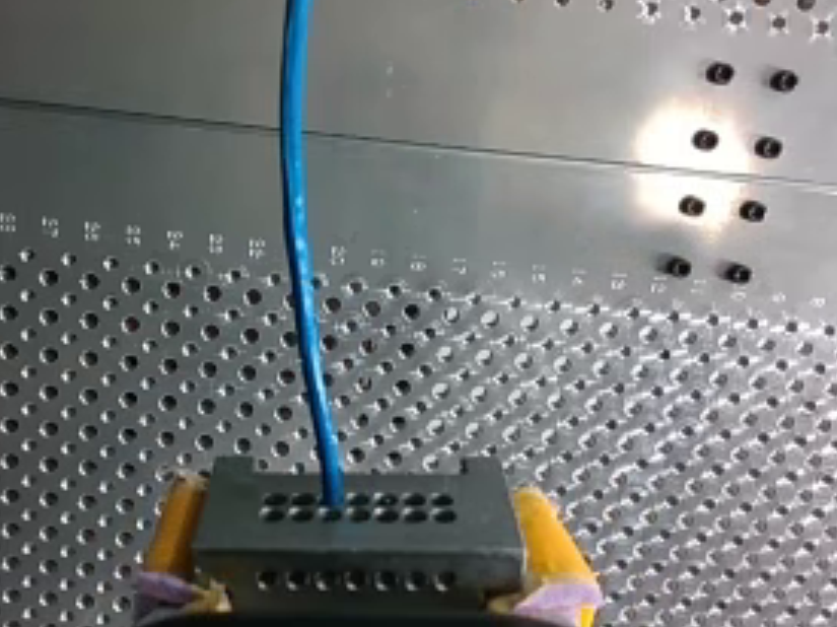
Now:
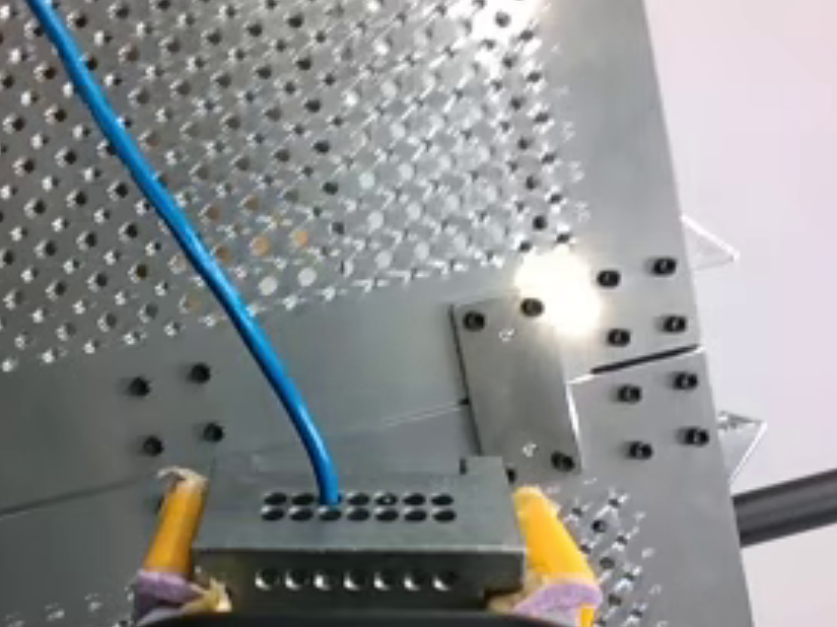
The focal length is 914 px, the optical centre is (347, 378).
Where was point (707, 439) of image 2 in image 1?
out of view
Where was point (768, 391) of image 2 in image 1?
out of view
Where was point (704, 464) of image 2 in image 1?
out of view
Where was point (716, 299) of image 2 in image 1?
out of view
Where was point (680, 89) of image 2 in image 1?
out of view
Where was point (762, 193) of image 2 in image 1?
out of view
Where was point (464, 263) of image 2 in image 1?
out of view
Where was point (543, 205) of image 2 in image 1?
out of view
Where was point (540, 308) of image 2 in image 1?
out of view
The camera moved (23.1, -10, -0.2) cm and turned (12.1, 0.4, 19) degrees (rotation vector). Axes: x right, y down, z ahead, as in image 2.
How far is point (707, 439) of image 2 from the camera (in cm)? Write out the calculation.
Same point in image 1: out of view, so can't triangulate
Depth by eye ~ 47.5 cm
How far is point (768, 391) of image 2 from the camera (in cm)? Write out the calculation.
Same point in image 1: out of view, so can't triangulate
Depth by eye ~ 50.1 cm
